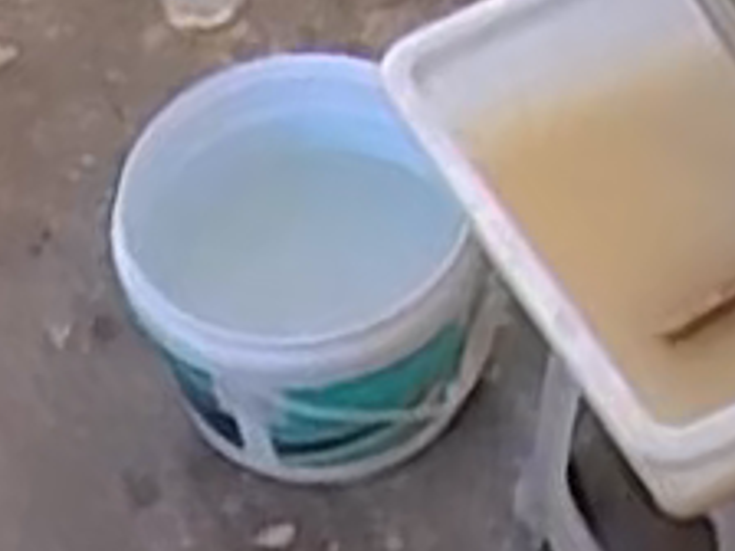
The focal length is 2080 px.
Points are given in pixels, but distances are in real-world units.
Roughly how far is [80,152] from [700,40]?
652mm

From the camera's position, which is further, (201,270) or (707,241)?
(201,270)

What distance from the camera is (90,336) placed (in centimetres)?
145.5

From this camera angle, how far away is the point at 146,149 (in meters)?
1.314

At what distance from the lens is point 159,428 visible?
1.405 m

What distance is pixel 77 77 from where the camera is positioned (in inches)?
62.32

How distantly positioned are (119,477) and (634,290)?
48.6 centimetres

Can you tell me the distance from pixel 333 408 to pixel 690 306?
0.311 meters

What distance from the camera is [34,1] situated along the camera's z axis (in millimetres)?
1615

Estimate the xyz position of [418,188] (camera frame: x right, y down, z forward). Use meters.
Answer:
(0.032, -0.054, 1.295)

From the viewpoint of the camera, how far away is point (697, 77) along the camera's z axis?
102.3cm

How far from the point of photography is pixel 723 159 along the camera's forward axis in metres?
1.015

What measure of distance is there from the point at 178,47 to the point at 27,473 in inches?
14.37

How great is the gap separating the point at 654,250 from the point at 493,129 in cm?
10.2

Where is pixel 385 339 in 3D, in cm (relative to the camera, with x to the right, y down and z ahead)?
(1.1, 3.7, 122.4)

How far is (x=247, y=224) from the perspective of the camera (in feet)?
4.229

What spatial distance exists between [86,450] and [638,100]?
53.9 centimetres

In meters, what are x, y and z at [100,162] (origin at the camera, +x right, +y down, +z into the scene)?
(-0.198, -0.084, 1.543)

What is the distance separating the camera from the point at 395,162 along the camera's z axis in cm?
130.7
